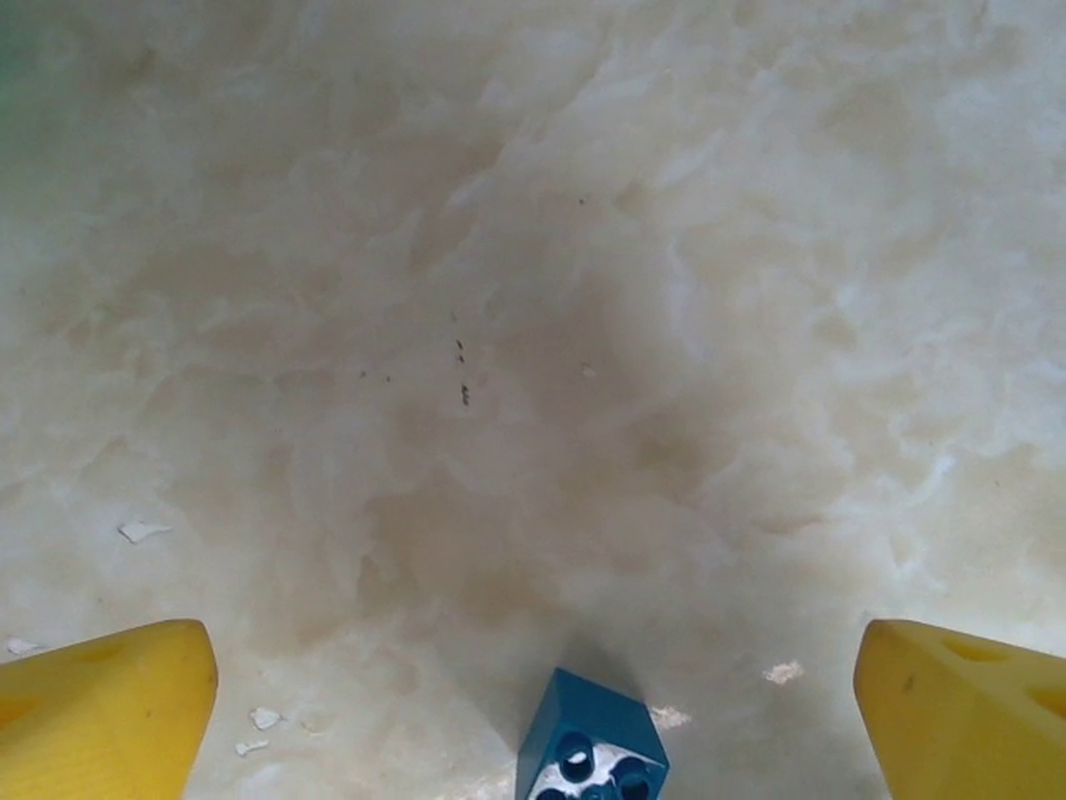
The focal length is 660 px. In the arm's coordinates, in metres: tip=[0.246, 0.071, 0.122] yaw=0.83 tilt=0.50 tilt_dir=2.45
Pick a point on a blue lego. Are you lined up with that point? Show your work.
Blue lego: at (590, 749)
Going straight down, the gripper lands at: (544, 536)
Gap right in the image ~ 0.013 m
Gap up in the image ~ -0.049 m
Image right, in the arm's axes = (cos(yaw), sin(yaw)) = (cos(0.83), sin(0.83)) = (0.675, 0.738)
Image up, in the arm's axes = (-sin(yaw), cos(yaw)) = (-0.738, 0.675)
Move = gap right * image right + gap up * image up = 0.013 * (0.675, 0.738) + (-0.049) * (-0.738, 0.675) = (0.045, -0.023) m
New position = tip + move = (0.246, 0.071) + (0.045, -0.023) = (0.291, 0.048) m
Length of the move = sqrt(0.045**2 + (-0.023)**2) = 0.051 m
Lined up (within 0.02 m)? 0.051 >= 0.02, so no
